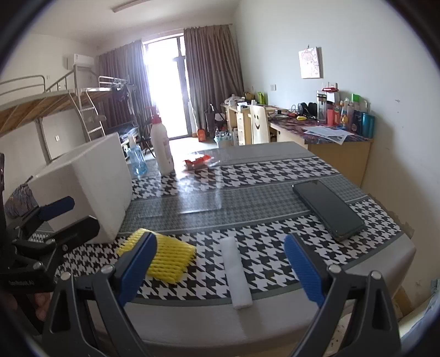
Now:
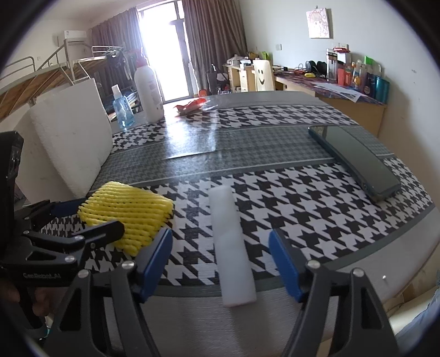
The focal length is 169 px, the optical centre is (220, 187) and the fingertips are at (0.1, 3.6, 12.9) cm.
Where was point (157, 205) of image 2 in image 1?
[184, 249]
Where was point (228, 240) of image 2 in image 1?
[234, 271]
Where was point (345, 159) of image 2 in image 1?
[317, 211]
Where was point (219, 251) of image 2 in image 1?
[228, 277]
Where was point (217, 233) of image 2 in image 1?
[227, 267]
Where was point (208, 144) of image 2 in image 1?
[216, 201]
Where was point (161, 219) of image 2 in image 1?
[188, 258]
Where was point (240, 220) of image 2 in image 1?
[241, 259]
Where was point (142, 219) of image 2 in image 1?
[173, 258]
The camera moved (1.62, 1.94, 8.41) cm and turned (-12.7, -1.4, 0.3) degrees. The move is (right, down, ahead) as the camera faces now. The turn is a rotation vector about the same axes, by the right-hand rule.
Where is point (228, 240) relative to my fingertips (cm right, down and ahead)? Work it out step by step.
Same point in image 1: (234, 271)
Lens distortion: too large to triangulate
Depth ≈ 11.9 cm
Right of the camera ≈ 0.5 cm
Down from the camera ≈ 3.9 cm
Offset = (right, down, depth) - fingertips = (0.5, 3.9, 11.9) - (0.1, 3.6, 12.9) = (0.4, 0.3, -1.0) cm
Is that point where the fingertips would close? yes
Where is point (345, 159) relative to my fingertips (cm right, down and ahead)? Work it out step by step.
Same point in image 1: (317, 211)
Lens distortion: too large to triangulate
Depth ≈ 16.6 cm
Right of the camera ≈ 15.6 cm
Down from the camera ≈ -3.5 cm
Offset = (right, down, depth) - fingertips = (15.6, -3.5, 16.6) - (0.1, 3.6, 12.9) = (15.5, -7.1, 3.7) cm
Is that point where the fingertips would close? no
